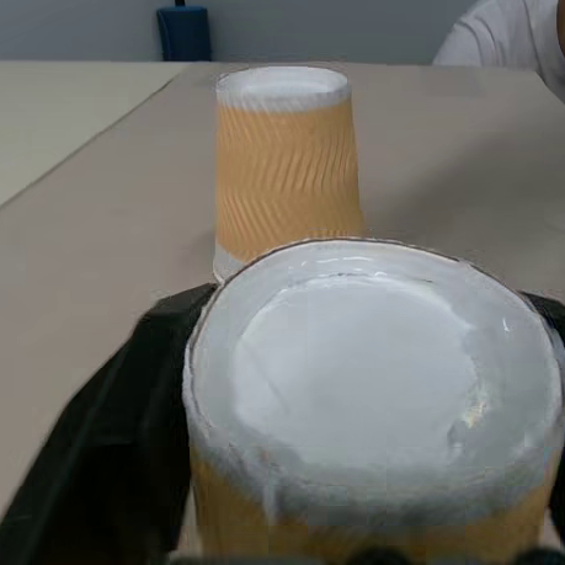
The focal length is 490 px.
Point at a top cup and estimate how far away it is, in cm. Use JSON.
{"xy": [287, 147], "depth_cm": 17.5}
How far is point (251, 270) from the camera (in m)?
0.075
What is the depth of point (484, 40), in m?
0.816
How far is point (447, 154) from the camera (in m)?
0.344
